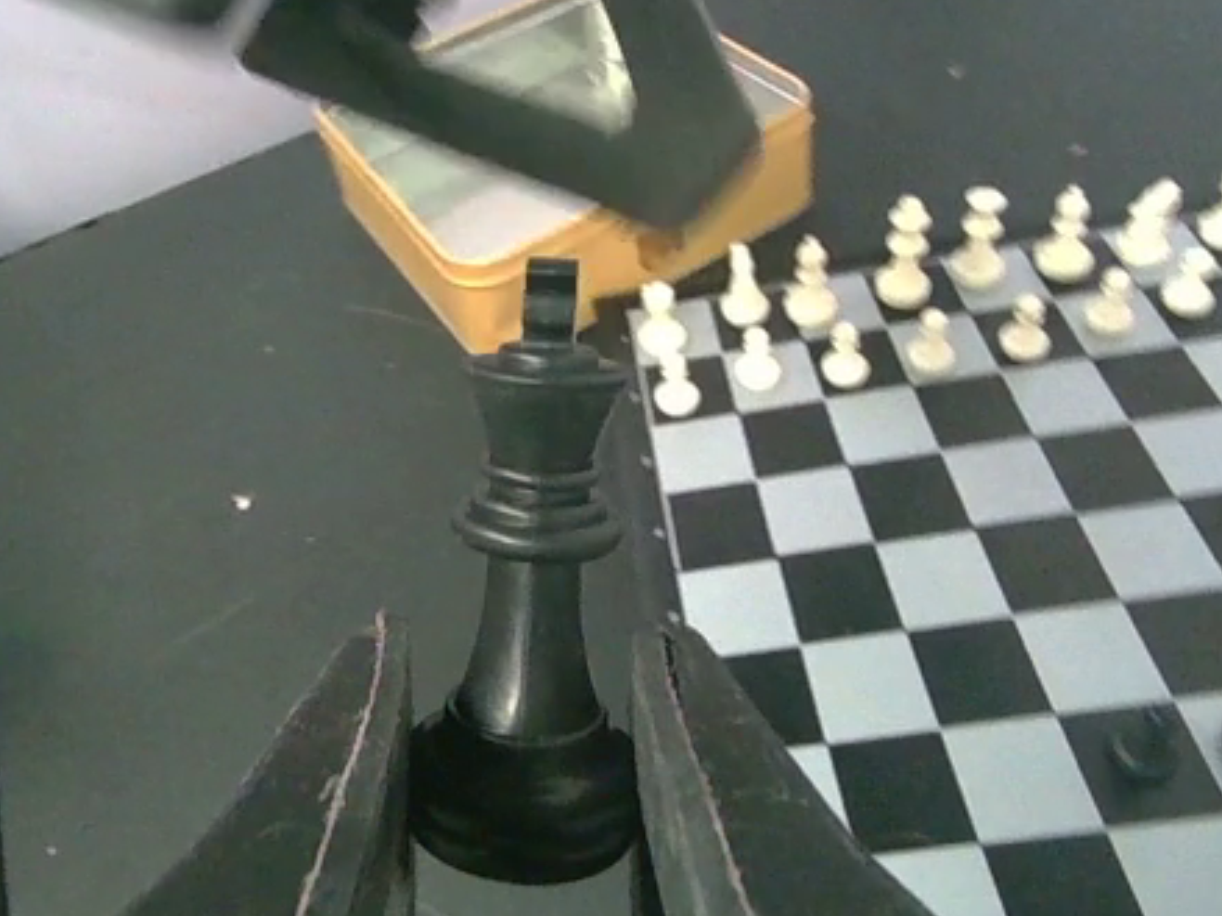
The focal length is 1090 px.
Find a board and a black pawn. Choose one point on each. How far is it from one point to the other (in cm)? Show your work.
Board: at (958, 572), depth ≈ 33.7 cm
Black pawn: at (1145, 753), depth ≈ 28.6 cm
Difference across the image ≈ 4.6 cm
Depth difference = 33.7 − 28.6 = 5.1 cm
Straight-line distance = √(difference across the image² + depth difference²) = √(4.6² + 5.1²) = 6.9 cm
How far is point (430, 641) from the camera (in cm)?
37.4
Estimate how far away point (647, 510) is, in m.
0.38
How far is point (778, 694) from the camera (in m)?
0.32
